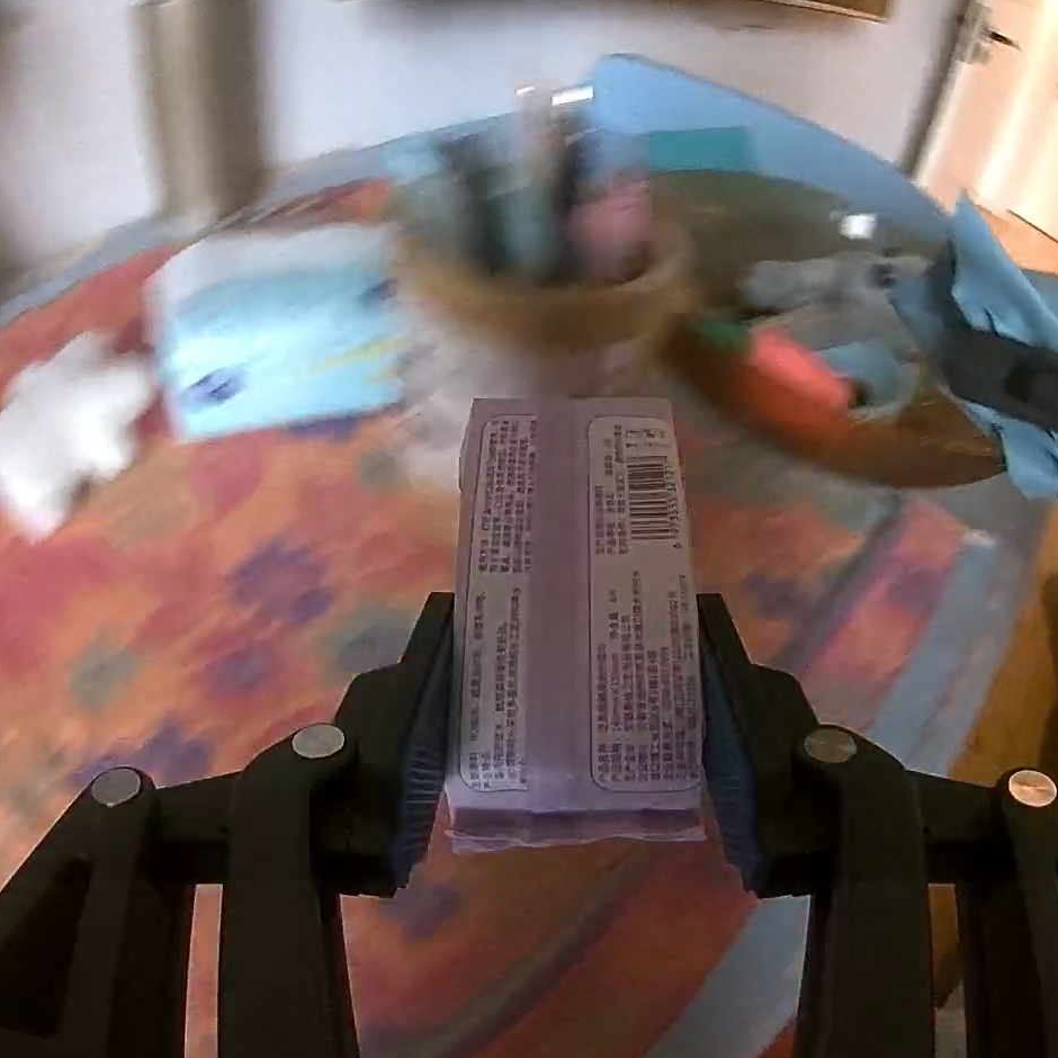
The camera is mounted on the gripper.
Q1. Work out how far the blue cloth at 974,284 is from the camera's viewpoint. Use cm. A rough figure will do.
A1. about 16 centimetres

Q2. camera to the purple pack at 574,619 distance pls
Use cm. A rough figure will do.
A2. about 11 centimetres

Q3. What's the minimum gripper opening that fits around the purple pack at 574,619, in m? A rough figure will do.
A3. about 0.04 metres

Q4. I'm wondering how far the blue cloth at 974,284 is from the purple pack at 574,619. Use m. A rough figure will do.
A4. about 0.14 metres

